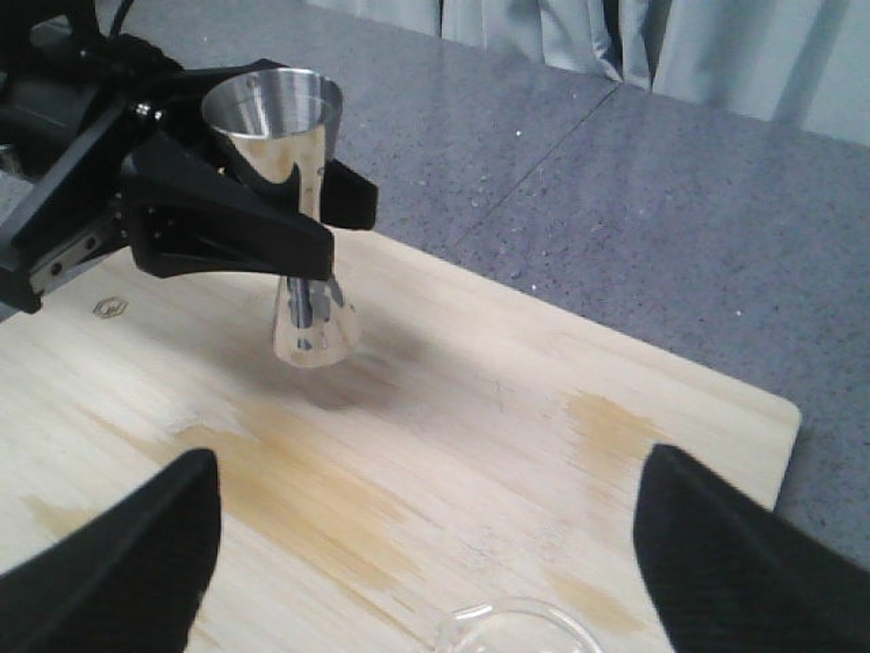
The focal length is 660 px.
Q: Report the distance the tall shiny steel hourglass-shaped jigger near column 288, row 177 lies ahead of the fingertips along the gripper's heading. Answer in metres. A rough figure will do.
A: approx. 0.12 m
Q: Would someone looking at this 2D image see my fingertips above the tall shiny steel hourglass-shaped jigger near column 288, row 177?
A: no
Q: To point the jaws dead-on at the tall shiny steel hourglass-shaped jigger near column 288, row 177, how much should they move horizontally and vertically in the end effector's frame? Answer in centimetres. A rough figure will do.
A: left: 5 cm and up: 4 cm
